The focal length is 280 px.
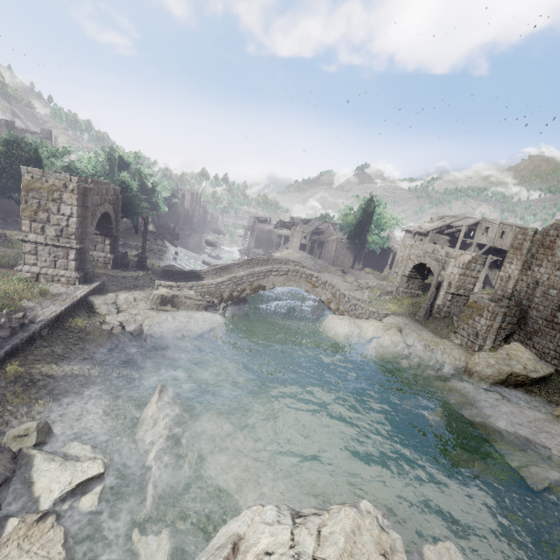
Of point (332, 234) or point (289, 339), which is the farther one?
point (332, 234)

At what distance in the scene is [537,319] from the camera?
62.7 ft

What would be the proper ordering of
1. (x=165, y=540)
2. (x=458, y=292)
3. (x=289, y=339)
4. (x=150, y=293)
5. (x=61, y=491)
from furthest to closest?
(x=458, y=292) → (x=289, y=339) → (x=150, y=293) → (x=165, y=540) → (x=61, y=491)

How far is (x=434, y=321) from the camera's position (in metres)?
24.7

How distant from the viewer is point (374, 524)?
5.26 m

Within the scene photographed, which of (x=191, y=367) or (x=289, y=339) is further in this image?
(x=289, y=339)

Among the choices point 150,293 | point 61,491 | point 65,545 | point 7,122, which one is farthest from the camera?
point 7,122

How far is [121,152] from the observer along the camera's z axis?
1654 inches

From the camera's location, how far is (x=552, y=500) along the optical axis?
10148 millimetres

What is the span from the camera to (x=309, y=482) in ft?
31.7

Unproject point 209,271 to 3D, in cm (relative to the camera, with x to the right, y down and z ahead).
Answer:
(-604, -71, 2400)

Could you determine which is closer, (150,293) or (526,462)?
(526,462)

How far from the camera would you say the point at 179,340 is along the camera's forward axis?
625 inches

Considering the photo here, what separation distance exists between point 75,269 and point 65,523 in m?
14.0

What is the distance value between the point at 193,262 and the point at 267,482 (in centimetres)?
3560

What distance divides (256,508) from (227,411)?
6138 millimetres

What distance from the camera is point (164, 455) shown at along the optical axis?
835cm

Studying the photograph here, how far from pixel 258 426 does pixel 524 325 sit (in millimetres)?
20148

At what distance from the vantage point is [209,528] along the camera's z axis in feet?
24.6

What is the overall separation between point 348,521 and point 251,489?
4.69 m

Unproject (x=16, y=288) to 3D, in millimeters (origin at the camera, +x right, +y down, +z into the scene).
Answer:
(-12690, 400, 13469)

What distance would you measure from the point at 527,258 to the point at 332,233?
38642 mm

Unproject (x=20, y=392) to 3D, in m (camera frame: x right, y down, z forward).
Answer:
(-8.01, 3.47, 8.65)
